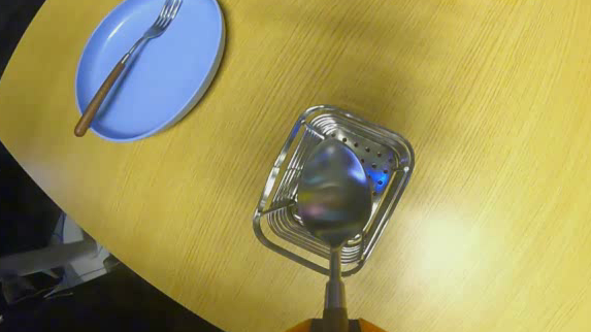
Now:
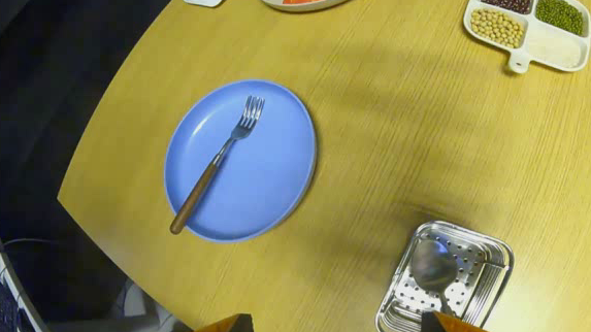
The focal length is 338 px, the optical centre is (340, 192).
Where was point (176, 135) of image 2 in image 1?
[93, 37]
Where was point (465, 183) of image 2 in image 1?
[381, 83]
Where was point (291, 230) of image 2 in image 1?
[193, 127]
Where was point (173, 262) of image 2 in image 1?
[82, 170]
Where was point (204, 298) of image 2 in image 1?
[109, 206]
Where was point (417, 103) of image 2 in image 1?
[339, 3]
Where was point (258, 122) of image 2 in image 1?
[173, 21]
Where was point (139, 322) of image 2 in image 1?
[77, 249]
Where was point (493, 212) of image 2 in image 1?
[410, 117]
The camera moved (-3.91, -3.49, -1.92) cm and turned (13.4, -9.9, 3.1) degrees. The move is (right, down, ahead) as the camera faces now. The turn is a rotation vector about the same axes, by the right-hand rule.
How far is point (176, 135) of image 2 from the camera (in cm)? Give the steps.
Same point in image 1: (93, 37)
Lens distortion: too large to triangulate
Depth ≈ 38.9 cm
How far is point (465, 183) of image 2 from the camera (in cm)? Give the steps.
Same point in image 1: (381, 83)
Lens distortion: too large to triangulate
Depth ≈ 31.1 cm
